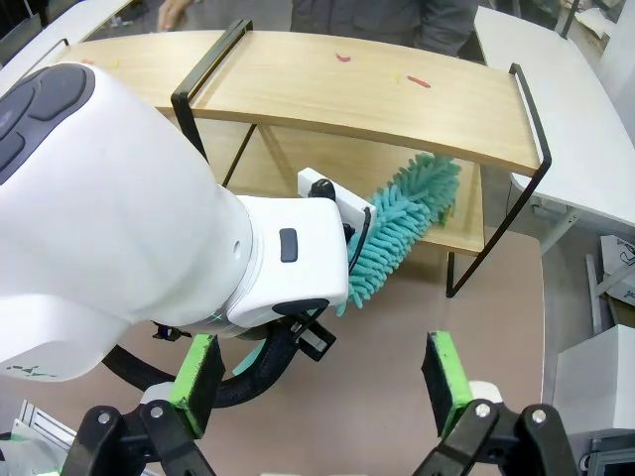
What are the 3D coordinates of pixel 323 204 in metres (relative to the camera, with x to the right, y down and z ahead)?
(0.004, -0.024, 0.218)

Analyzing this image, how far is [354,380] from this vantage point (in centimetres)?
54.8

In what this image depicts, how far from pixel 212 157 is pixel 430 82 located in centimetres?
36.7

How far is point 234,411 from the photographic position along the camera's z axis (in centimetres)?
52.1

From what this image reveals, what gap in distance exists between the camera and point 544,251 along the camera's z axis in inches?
38.04

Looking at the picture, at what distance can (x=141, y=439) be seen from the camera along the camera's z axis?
0.084 metres

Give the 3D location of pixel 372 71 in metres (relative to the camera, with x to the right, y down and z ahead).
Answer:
(0.067, -0.211, 0.400)

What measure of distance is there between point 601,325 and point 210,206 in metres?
1.715

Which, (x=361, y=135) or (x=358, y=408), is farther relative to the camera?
(x=358, y=408)

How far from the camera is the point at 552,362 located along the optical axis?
1.196m

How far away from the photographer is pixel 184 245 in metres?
0.136

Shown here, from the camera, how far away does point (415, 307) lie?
0.608 meters

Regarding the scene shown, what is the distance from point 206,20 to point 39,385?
291.5 centimetres

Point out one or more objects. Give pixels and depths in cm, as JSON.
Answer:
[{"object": "shelves", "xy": [377, 94], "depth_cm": 37.6}]

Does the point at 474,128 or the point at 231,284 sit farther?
the point at 474,128

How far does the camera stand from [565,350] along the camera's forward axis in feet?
4.012

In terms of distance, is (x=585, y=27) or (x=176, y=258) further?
(x=585, y=27)

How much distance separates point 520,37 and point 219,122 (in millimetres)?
1336
